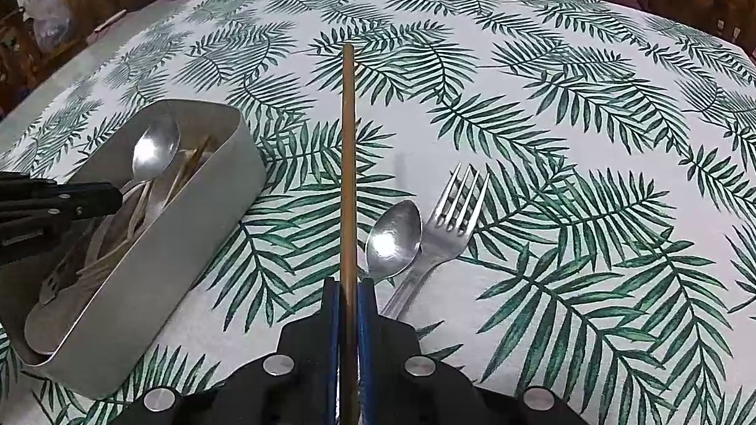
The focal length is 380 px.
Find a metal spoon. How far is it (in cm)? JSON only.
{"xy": [396, 236], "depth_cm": 19.4}
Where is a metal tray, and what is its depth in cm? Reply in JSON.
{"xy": [127, 311], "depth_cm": 17.2}
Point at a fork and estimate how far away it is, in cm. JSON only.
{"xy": [447, 230], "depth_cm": 21.3}
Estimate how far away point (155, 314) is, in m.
0.19
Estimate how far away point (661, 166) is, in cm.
21.1
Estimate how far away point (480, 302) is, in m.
0.18
